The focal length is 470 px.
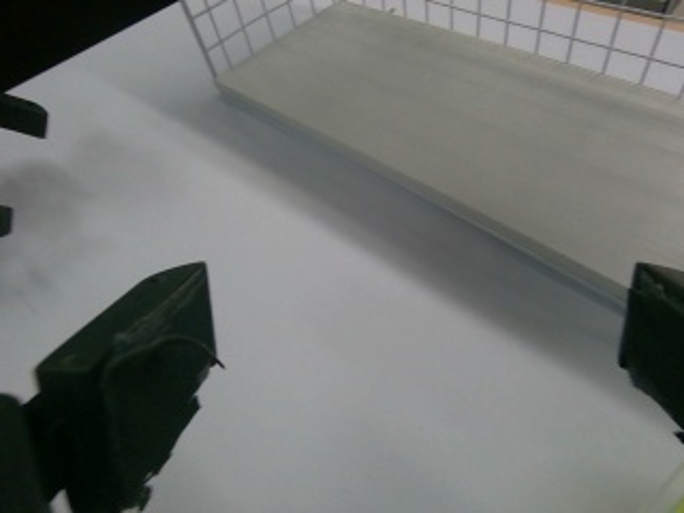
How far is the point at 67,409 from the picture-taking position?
0.063 meters

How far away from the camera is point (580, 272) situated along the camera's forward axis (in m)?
0.222

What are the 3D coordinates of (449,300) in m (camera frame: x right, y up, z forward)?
(0.057, -0.023, 0.239)

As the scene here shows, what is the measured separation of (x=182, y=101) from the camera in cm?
40.1

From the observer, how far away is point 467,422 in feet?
0.663

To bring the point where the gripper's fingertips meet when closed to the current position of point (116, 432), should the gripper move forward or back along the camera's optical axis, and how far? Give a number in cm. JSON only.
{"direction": "back", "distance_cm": 4.7}

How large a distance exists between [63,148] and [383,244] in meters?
0.288

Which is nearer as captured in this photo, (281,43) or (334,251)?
(334,251)

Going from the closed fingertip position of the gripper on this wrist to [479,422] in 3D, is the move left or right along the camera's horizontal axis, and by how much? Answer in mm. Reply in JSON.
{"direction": "right", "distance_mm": 44}

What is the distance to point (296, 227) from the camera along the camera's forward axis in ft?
0.955

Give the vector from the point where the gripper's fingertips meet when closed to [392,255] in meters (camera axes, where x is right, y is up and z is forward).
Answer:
(0.012, 0.007, 0.152)

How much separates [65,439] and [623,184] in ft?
0.880

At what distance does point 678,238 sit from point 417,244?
5.18 inches

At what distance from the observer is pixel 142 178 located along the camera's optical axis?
0.349m

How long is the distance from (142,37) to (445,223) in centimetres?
39.8

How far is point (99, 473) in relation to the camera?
2.58 inches

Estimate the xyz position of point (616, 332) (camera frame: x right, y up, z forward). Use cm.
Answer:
(13.1, -3.6, 21.1)

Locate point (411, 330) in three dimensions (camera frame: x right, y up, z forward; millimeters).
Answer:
(36, -37, 234)

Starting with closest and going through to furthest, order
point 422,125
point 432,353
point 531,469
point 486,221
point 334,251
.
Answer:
1. point 531,469
2. point 432,353
3. point 486,221
4. point 334,251
5. point 422,125

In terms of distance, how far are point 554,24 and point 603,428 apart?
0.326 m

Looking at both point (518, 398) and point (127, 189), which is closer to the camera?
point (518, 398)

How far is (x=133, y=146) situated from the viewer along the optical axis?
0.375 meters

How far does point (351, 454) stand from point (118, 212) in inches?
9.23

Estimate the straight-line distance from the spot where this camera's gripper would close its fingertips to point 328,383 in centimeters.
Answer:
12.9

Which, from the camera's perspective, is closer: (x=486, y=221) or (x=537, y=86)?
(x=486, y=221)

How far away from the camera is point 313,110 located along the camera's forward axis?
1.098 feet

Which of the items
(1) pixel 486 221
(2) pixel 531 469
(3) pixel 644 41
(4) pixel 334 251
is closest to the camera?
(2) pixel 531 469
